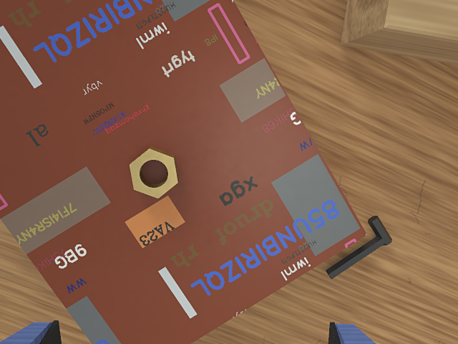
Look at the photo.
Query: State the lateral offset of the book with respect to the gripper tips. I need it in inches.
Result: Roughly 2.1 in left.
Query: State the lateral offset of the nut with respect to the gripper tips. I need it in inches.
Result: Roughly 1.3 in left.
Query: State the lateral offset of the hex key with respect to the gripper tips. I need it in inches.
Result: Roughly 3.0 in right.
